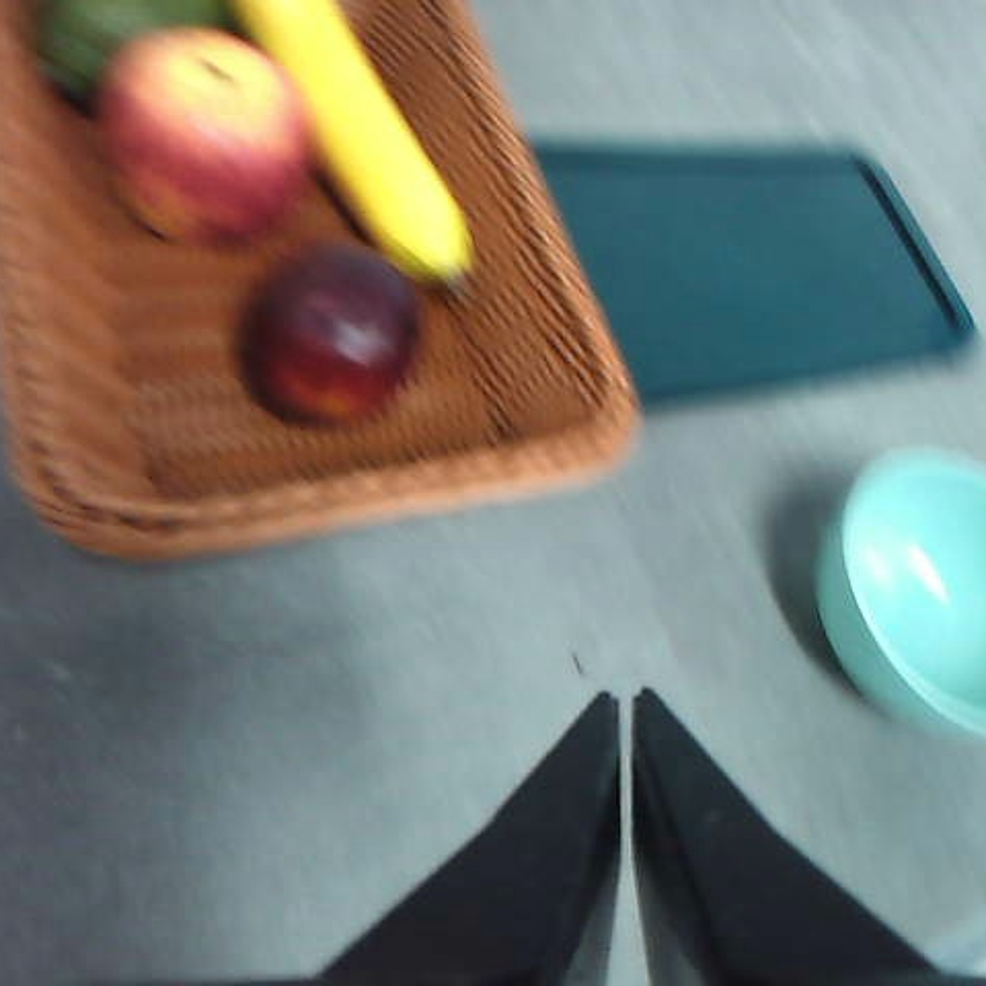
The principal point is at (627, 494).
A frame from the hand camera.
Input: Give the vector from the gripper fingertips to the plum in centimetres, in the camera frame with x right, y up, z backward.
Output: (-9.9, 8.2, -18.5)
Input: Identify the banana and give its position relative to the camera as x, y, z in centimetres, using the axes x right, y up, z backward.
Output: (-10.6, 14.4, -37.4)
